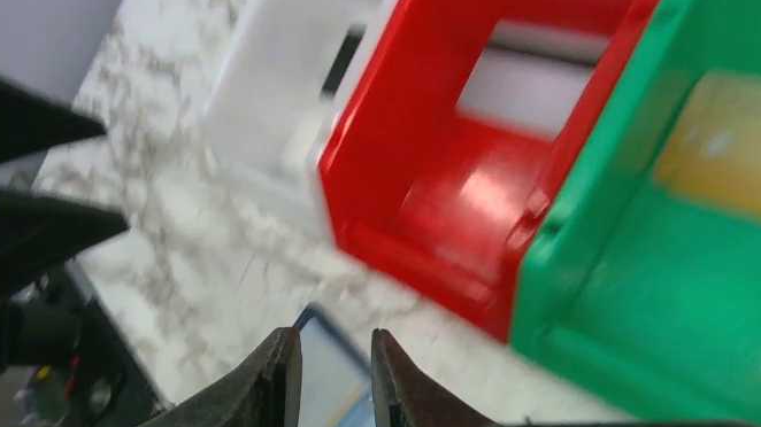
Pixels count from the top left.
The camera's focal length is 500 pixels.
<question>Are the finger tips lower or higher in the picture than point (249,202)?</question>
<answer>lower</answer>
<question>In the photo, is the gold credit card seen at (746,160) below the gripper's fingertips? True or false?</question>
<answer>false</answer>
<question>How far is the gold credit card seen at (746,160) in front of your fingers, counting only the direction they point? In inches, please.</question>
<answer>4.1 in</answer>
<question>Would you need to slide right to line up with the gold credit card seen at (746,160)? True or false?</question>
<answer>true</answer>
